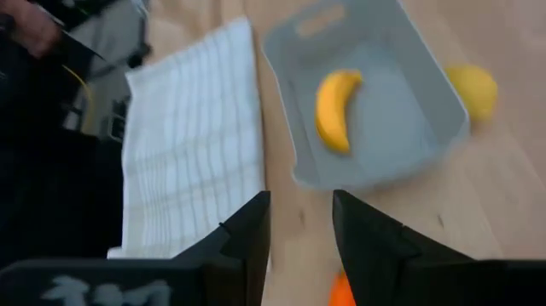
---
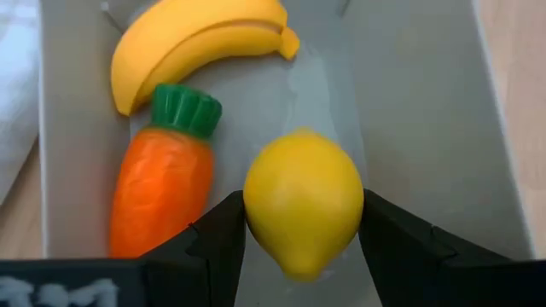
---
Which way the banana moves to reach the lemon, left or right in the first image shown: right.
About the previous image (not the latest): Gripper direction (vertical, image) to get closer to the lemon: up.
